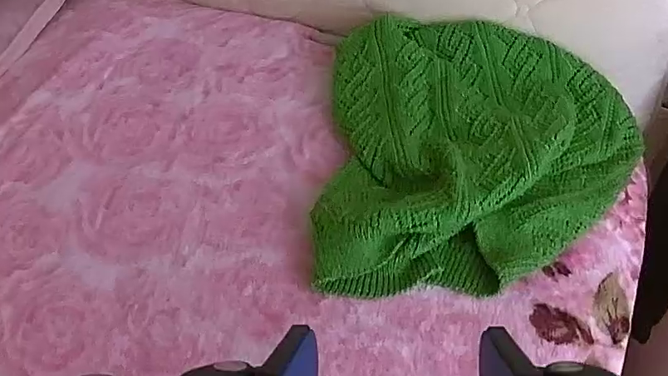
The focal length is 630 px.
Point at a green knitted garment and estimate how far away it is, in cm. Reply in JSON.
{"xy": [491, 145], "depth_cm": 64.7}
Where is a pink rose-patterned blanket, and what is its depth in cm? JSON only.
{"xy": [112, 212], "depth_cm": 63.0}
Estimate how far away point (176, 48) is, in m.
0.797
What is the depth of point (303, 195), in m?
0.654
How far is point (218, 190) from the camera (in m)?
0.656
